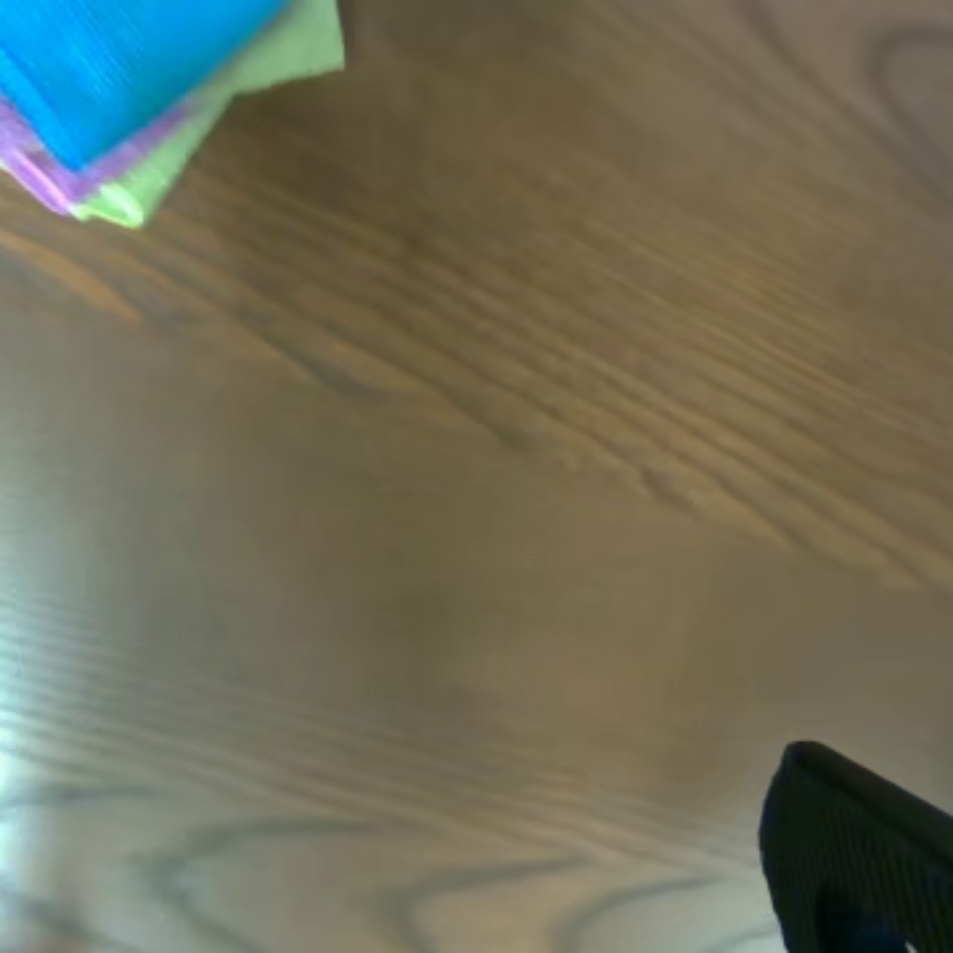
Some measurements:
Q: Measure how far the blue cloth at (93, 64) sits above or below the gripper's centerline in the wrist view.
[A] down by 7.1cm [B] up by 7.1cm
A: B
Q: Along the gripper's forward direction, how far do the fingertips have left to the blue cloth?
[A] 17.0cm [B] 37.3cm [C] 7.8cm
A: A
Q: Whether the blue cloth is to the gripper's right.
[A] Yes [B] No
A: B
